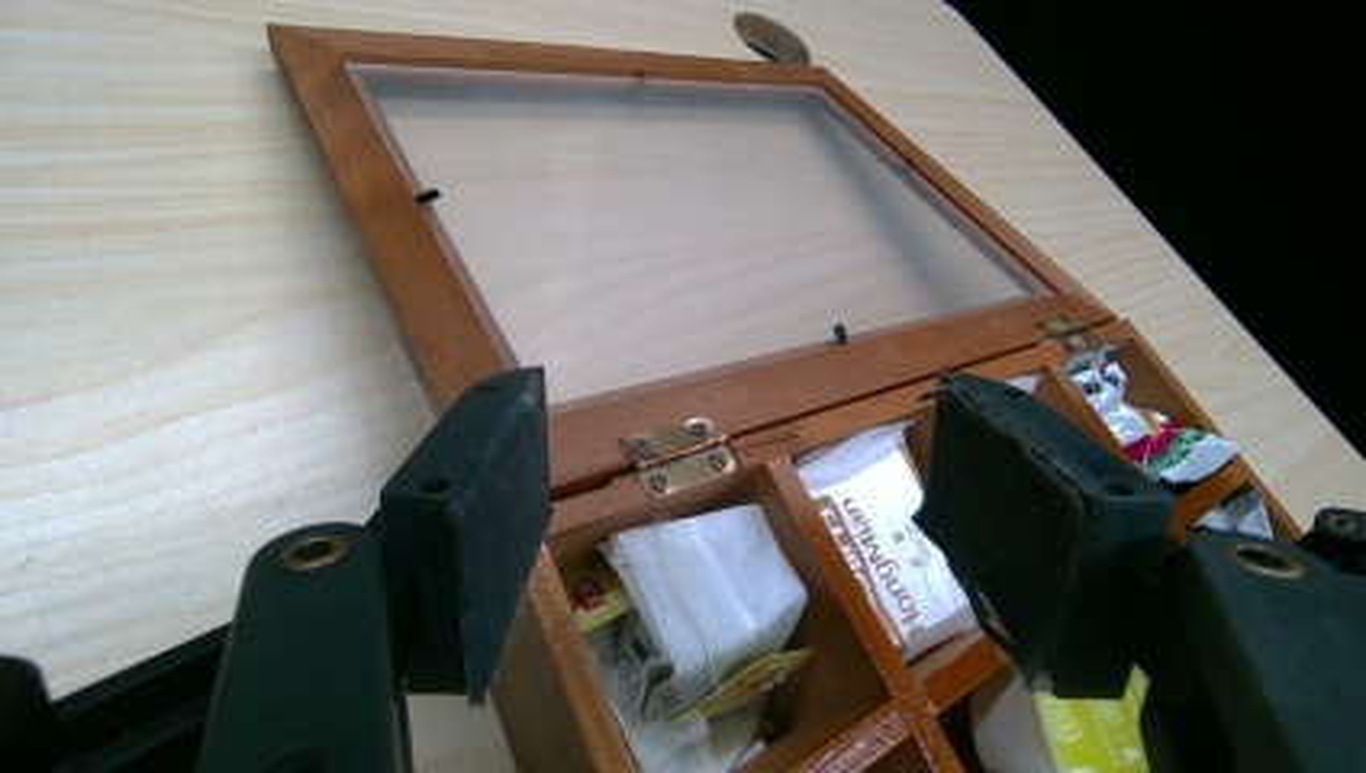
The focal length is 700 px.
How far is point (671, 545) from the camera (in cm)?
14.7
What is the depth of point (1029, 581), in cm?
7.8
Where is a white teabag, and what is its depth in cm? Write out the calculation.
Location: (710, 578)
Opposite edges: (623, 628), (803, 591)
Apparent size = √((803 − 623)² + (628 − 591)²) = 184 px
True size ≈ 3.9 cm
Distance from the camera = focal length × true size ÷ apparent size = 700 × 3.9 ÷ 184 = 14.8 cm
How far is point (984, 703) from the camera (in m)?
0.168
